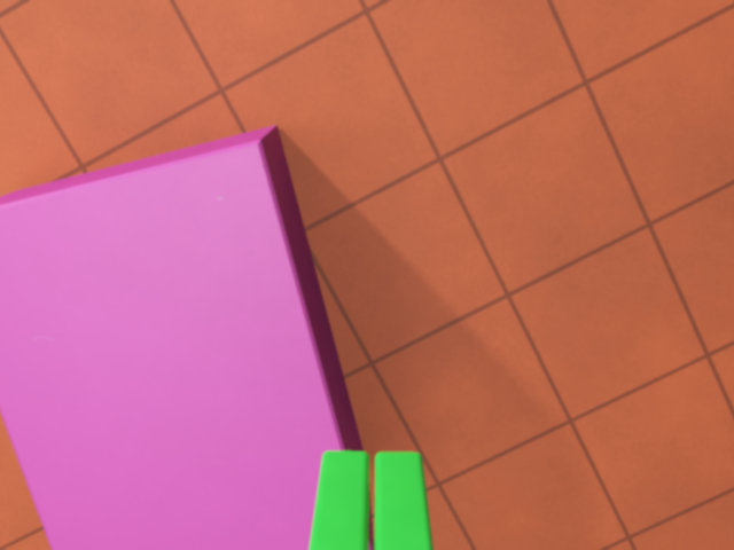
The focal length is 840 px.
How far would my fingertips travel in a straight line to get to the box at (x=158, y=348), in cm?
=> 7.7cm.
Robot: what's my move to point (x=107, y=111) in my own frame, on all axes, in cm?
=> 7.2cm left / 5.5cm up / 10.9cm forward.
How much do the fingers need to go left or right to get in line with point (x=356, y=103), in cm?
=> 0.5cm left.
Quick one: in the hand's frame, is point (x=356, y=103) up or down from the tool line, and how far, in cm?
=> 5.7cm up.
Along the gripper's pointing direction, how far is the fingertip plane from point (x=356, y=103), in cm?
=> 11.2cm.
